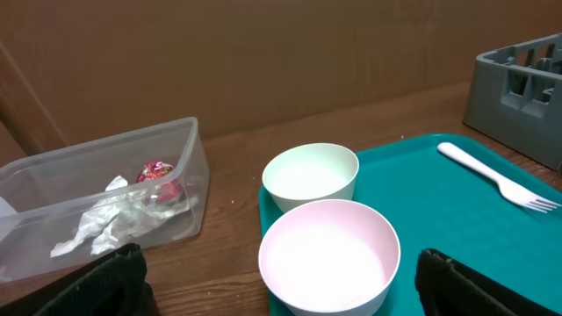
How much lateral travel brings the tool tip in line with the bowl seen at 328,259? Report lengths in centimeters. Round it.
Right 5 centimetres.
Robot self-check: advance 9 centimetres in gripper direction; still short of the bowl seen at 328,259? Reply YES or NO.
YES.
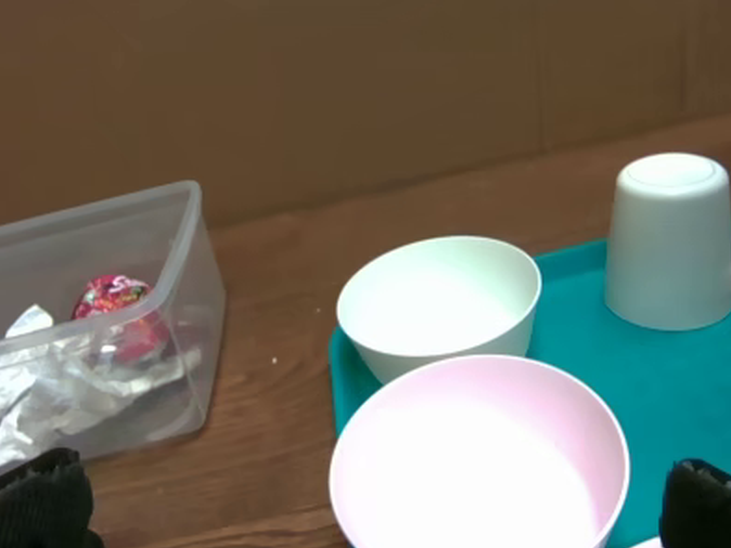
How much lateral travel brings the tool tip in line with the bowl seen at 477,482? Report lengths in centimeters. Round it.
Right 5 centimetres.
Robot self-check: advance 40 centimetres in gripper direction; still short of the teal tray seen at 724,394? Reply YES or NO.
NO.
